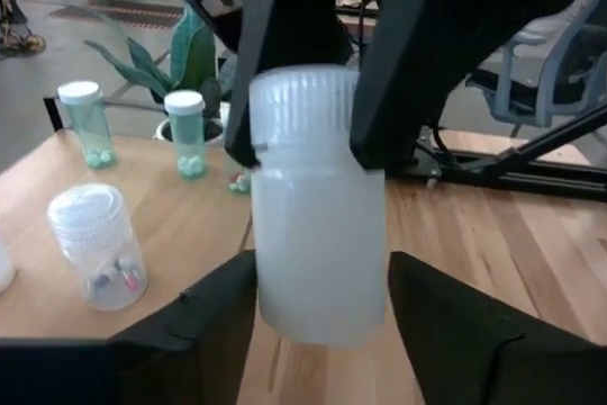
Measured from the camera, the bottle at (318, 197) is 0.09 meters away.
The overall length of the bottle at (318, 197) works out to 0.07 meters.
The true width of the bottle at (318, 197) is 0.03 meters.
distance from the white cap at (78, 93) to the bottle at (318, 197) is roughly 0.25 meters
